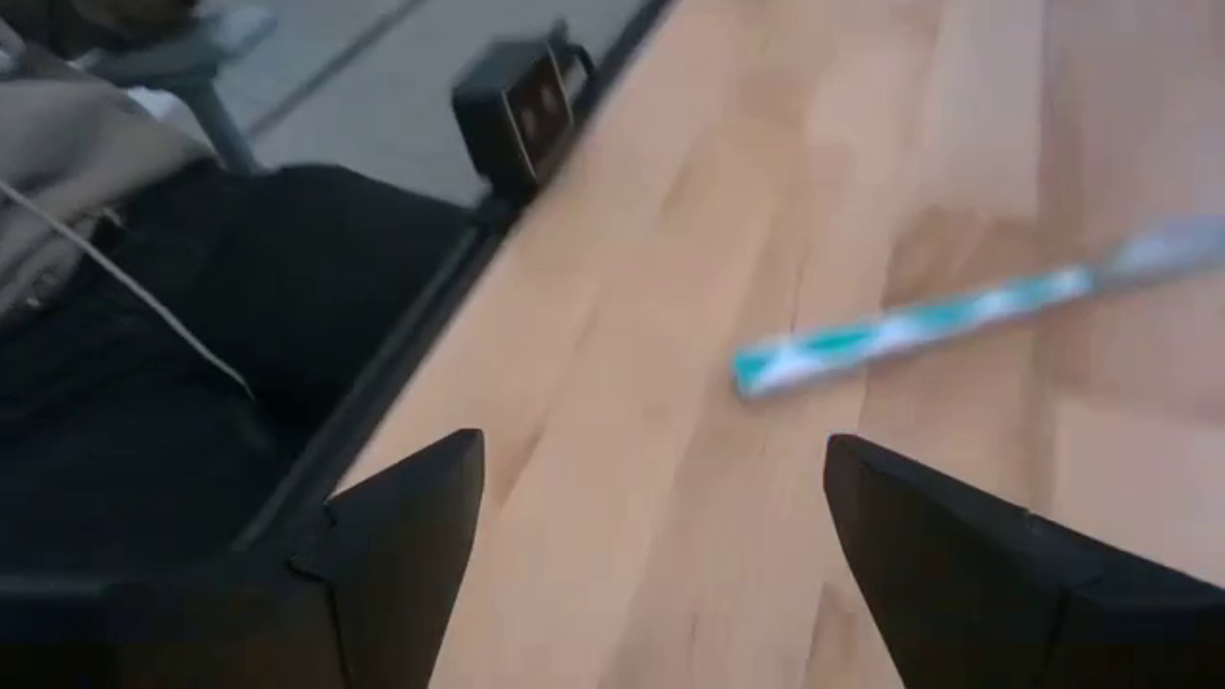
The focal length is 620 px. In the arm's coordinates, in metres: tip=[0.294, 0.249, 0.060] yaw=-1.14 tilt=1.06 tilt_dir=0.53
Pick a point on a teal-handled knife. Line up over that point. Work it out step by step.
Teal-handled knife: at (1180, 249)
Going straight down, the gripper lands at: (692, 596)
Error right in the image ≈ 0.174 m
Error up in the image ≈ 0.105 m
Image right, in the arm's axes = (cos(yaw), sin(yaw)) = (cos(-1.14), sin(-1.14)) = (0.418, -0.909)
Image up, in the arm's axes = (-sin(yaw), cos(yaw)) = (0.909, 0.418)
Move = error right · image right + error up · image up = 0.174 · (0.418, -0.909) + 0.105 · (0.909, 0.418) = (0.168, -0.114) m
Goal = tip + move = (0.294, 0.249) + (0.168, -0.114) = (0.462, 0.135) m
Length of the move = √(0.168² + (-0.114)²) = 0.203 m
Lined up before moving (within 0.02 m)? 0.203 ≥ 0.02, so no
